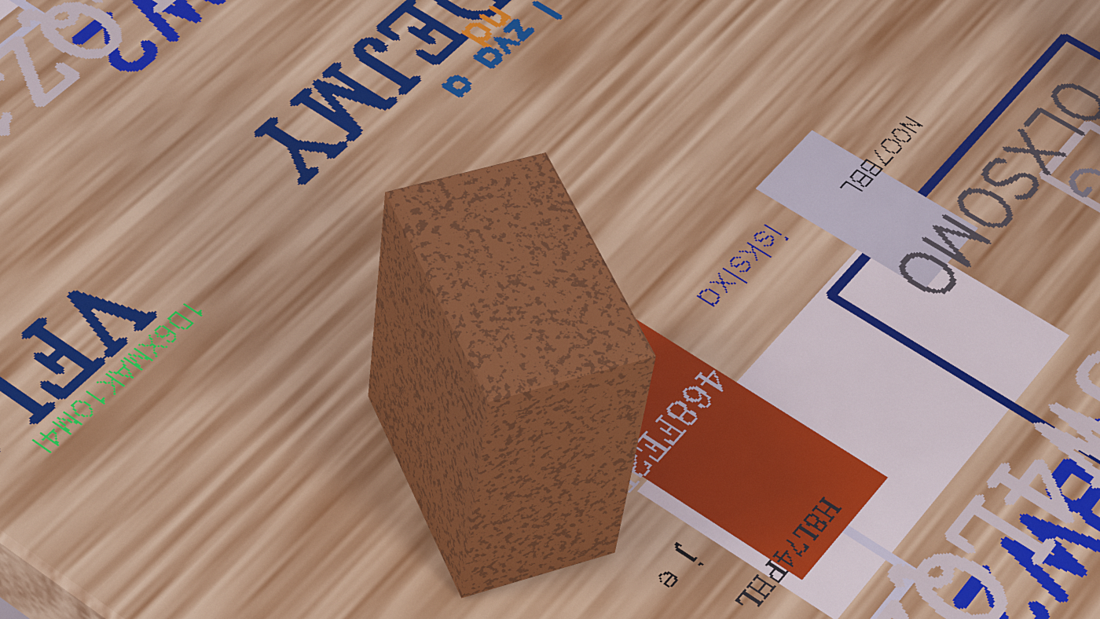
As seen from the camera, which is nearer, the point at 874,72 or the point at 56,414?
the point at 56,414

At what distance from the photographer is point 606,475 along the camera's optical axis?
69.0cm

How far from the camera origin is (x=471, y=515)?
2.233 feet

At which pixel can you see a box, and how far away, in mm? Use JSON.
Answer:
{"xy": [506, 372], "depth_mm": 649}

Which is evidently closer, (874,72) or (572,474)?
(572,474)

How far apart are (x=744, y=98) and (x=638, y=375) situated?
18.3 centimetres

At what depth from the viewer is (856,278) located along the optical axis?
785mm

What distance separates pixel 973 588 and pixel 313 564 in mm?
166

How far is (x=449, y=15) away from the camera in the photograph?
32.79 inches

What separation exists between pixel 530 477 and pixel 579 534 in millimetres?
36

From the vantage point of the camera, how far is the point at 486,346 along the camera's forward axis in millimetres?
654

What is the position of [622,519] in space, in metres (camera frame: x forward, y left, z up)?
(0.727, -0.018, -0.053)

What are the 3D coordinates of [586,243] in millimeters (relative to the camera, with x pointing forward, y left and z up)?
(676, -9, 15)

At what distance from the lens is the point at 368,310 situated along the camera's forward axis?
0.761 m

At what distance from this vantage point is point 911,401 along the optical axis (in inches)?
29.95

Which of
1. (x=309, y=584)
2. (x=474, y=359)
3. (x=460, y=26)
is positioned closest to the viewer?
(x=474, y=359)

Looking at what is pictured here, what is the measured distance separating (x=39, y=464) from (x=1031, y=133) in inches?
11.82

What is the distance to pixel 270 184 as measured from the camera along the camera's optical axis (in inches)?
30.93
